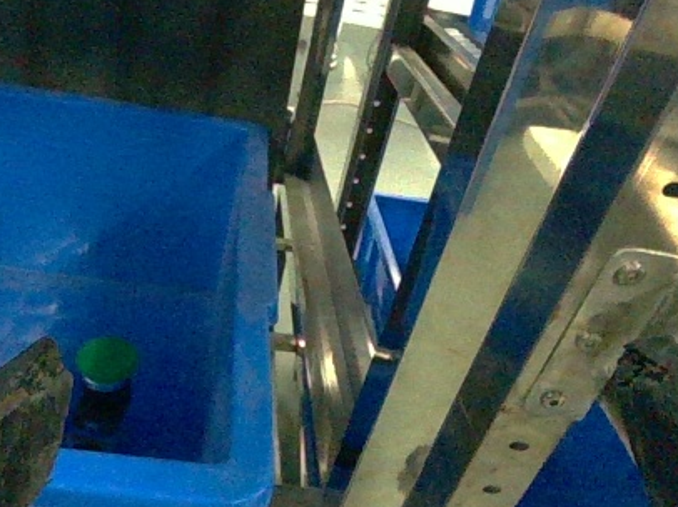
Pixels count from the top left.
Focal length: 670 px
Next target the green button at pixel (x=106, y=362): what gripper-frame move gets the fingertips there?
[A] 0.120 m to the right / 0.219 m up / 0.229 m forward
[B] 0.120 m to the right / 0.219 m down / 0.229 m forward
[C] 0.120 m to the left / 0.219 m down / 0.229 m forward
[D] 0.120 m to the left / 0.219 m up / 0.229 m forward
[C]
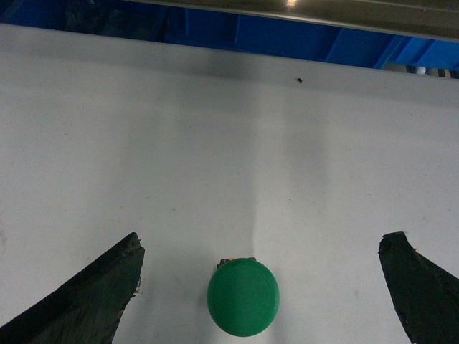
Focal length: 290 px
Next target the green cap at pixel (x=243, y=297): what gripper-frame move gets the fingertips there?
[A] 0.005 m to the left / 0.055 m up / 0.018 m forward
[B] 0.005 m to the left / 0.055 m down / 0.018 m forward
[B]
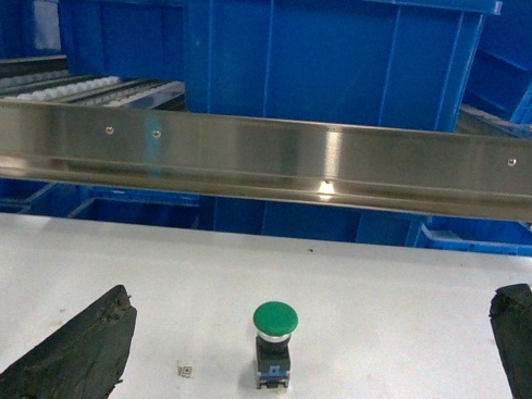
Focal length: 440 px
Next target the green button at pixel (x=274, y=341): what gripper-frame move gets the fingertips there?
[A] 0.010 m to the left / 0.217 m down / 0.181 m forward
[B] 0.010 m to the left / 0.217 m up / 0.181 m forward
[A]
